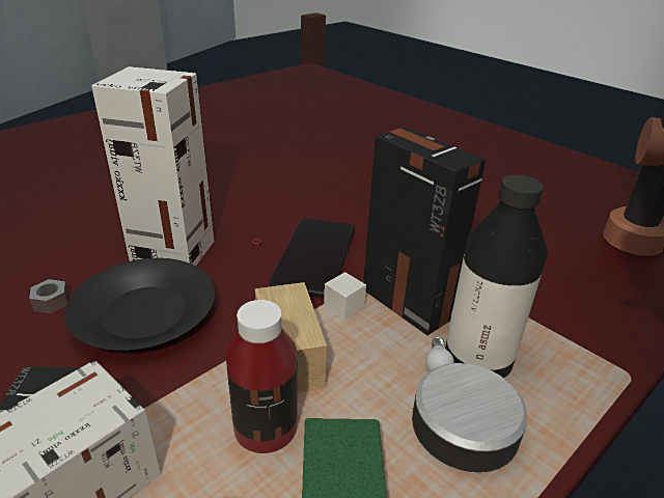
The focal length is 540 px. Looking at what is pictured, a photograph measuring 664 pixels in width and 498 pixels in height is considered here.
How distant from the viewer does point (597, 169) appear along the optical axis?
862 mm

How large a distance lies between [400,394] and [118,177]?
0.352 m

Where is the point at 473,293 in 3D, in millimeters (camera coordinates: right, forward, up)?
(115, 442, -36)

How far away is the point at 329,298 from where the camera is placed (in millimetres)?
549

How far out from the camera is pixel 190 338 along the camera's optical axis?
0.515 meters

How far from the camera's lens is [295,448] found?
41.9cm

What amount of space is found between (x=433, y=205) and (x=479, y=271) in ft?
0.232

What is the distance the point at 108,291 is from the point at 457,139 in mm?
641

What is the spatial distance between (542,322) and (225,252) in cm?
35.6

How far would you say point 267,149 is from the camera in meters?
0.887

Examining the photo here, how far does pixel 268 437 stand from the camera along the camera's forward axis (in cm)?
40.4

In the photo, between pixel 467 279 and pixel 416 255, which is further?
pixel 416 255

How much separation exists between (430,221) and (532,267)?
0.096 m

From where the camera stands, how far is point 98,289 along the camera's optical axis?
1.808ft

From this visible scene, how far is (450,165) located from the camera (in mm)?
439

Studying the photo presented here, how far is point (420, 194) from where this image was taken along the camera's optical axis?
0.469m

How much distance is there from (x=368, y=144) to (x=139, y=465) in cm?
66.5

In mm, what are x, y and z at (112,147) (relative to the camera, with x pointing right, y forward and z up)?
(-218, 534, 101)

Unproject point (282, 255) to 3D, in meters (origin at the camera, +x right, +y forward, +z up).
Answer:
(-0.057, 0.623, -0.008)
